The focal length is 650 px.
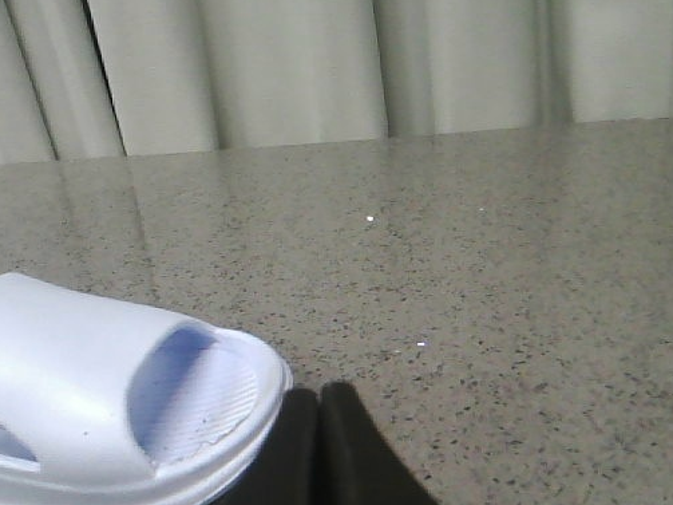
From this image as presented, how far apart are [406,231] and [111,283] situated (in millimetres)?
182

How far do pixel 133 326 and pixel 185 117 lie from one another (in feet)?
1.406

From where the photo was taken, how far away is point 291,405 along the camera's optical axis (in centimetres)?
10.5

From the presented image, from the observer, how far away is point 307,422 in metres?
0.097

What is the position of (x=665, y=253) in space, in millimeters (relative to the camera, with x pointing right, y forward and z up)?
(172, 349, -1)

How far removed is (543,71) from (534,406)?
1.392 feet

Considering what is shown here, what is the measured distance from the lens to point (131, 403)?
216 mm

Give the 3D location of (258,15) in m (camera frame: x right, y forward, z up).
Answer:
(-0.072, 0.605, 0.218)

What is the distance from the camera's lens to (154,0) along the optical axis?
1.950 ft

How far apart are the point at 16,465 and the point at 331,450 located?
0.164 meters

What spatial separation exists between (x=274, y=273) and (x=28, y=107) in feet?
1.369

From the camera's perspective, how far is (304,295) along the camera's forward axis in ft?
1.139

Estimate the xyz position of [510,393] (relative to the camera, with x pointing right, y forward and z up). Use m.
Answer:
(0.067, 0.256, -0.054)

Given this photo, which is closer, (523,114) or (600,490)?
(600,490)

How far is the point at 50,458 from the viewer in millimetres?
205

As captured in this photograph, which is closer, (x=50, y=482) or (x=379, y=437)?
(x=379, y=437)

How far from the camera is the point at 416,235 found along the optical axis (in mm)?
407

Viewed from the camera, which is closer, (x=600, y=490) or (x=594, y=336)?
(x=600, y=490)

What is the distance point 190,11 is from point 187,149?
12.8 cm

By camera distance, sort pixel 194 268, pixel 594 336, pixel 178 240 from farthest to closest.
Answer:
pixel 178 240 > pixel 194 268 > pixel 594 336

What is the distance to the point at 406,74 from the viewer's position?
612 mm

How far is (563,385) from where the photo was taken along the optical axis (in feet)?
0.844

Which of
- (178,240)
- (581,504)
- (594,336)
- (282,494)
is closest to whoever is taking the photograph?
(282,494)
